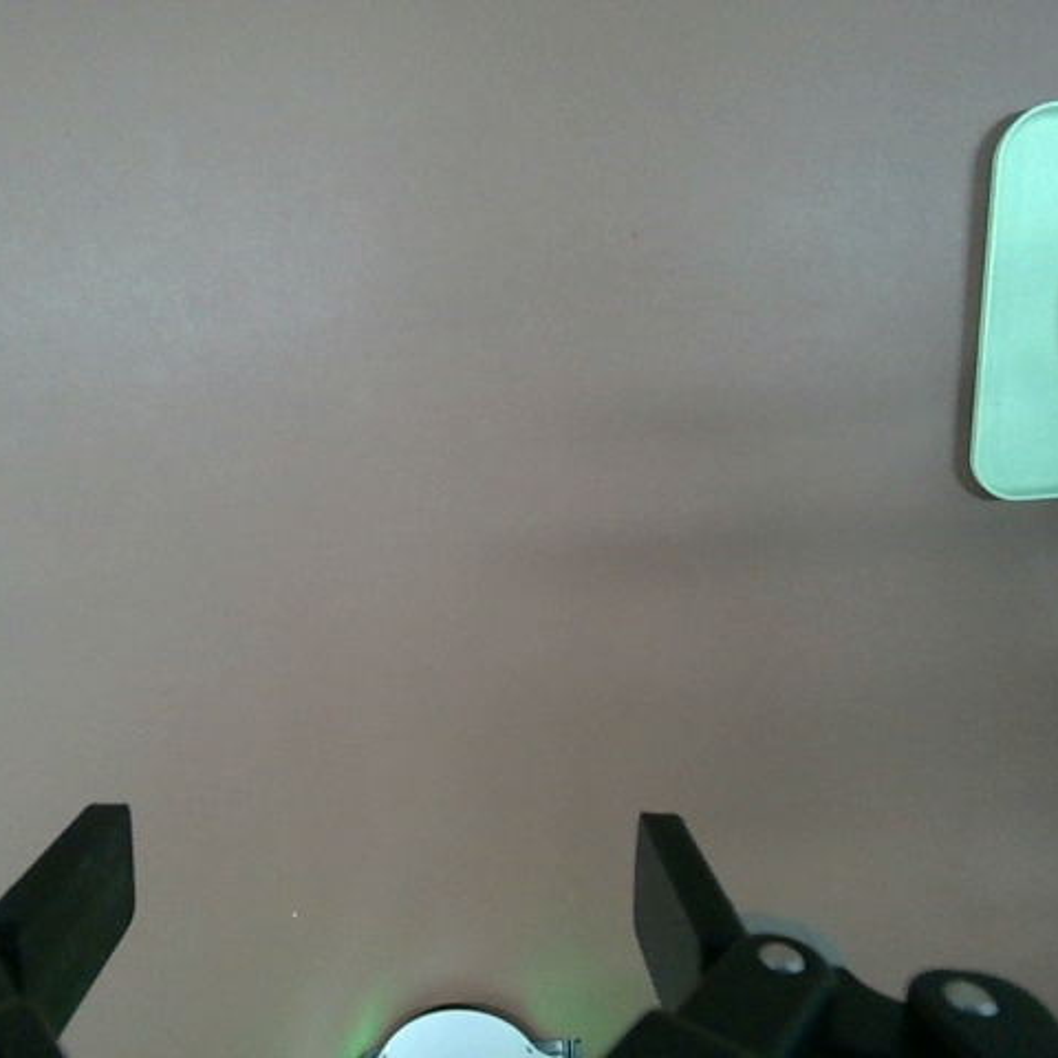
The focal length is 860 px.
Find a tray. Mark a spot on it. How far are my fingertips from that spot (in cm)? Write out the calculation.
Where the fingertips would meet: at (385, 861), depth ≈ 16.4 cm
Tray: at (1056, 417), depth ≈ 60.7 cm
Ahead = object depth − fingertip depth = 60.7 − 16.4 = 44.3 cm
Right of the fingertips ≈ 45.4 cm
Down from the fingertips ≈ -14.9 cm
Distance = √(ahead² + right² + down²) = √(44.3² + 45.4² + (-14.9)²) = 65.2 cm
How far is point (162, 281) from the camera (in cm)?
59.8
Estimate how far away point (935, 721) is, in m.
0.666
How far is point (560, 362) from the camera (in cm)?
60.8
